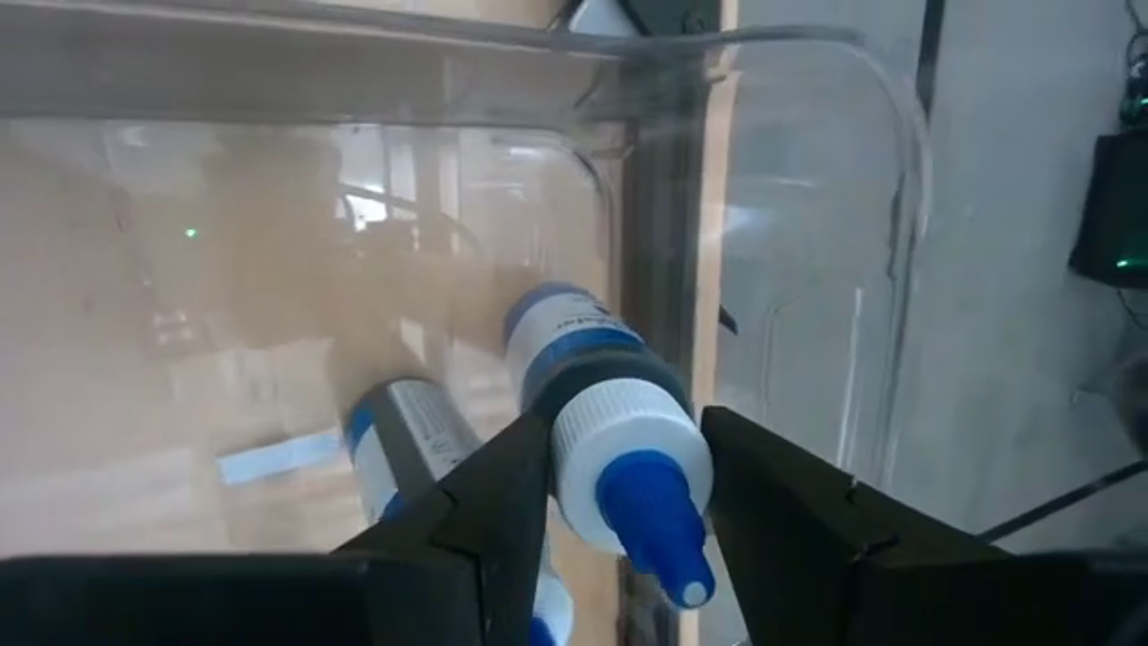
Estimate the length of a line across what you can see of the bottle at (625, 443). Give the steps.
Physical size ≈ 2.3 cm
Endpoints: (557, 470), (691, 418)
Apparent size = √((691 − 557)² + (470 − 418)²) = 144 px
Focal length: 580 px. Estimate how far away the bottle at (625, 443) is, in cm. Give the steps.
Depth = focal length × physical size / apparent size = 580 × 2.3 / 144 = 9.3 cm
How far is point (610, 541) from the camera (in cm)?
9.5
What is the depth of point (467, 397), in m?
0.195
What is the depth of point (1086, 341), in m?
2.182
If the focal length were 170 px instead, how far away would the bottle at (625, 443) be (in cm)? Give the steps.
Depth = focal length × physical size / apparent size = 170 × 2.3 / 144 = 2.7 cm
